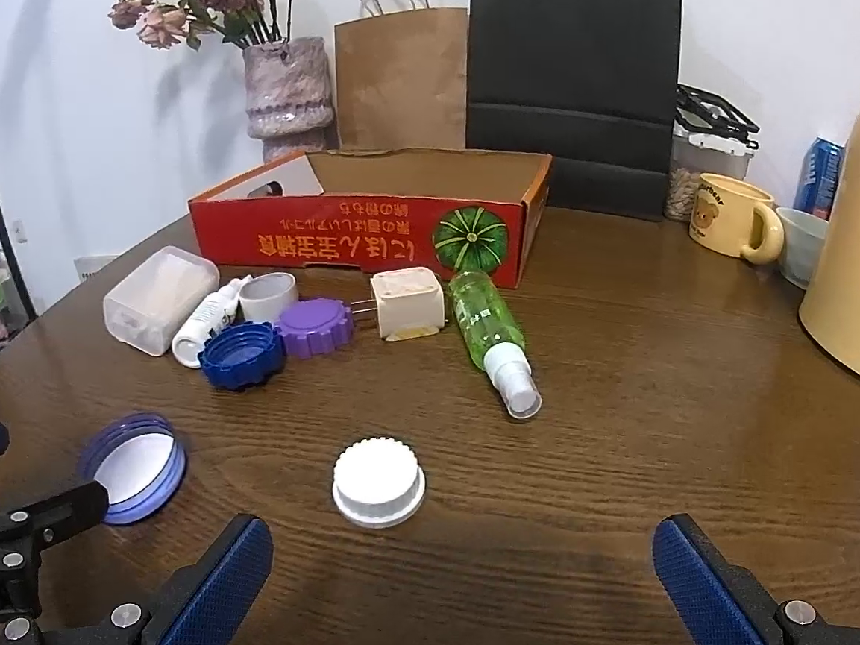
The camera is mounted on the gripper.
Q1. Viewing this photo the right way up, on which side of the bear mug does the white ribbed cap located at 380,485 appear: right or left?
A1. Left.

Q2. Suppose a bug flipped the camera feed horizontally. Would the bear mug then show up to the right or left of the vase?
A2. Left.

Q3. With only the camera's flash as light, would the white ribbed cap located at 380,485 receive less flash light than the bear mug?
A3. No.

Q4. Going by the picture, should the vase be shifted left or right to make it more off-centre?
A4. Left.

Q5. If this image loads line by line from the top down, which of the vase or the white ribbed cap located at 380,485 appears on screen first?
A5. The vase.

